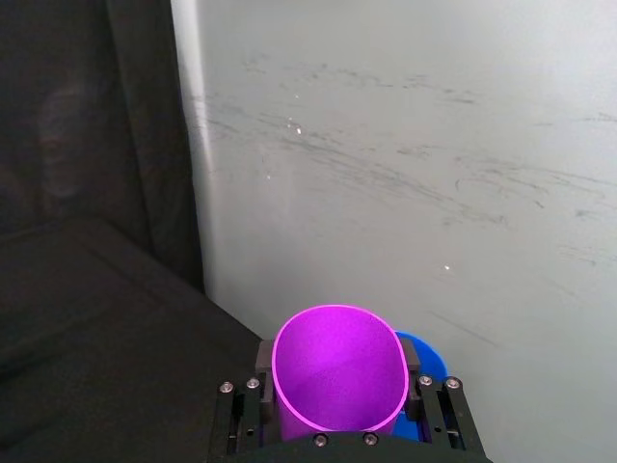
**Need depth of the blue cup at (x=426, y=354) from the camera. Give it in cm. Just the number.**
23.1

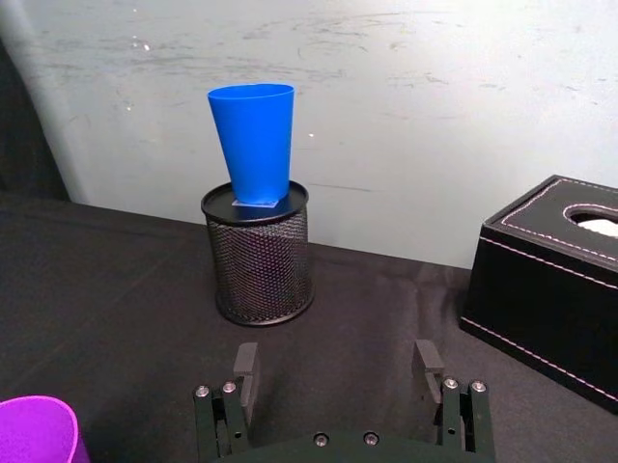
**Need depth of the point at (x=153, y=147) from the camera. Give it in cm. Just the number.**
80.7

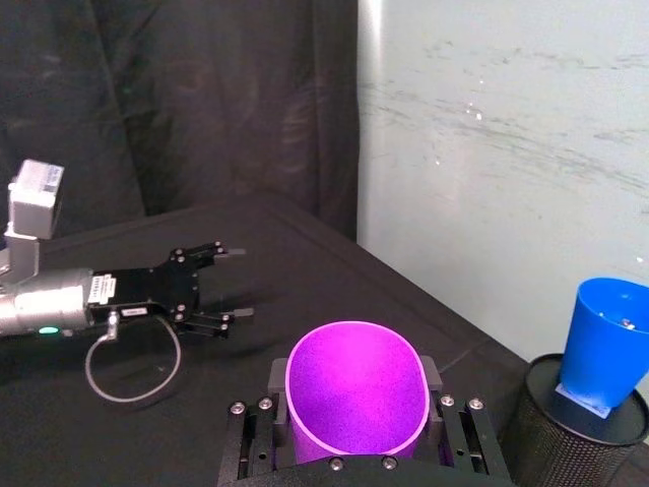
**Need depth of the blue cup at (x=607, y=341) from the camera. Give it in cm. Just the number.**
26.3

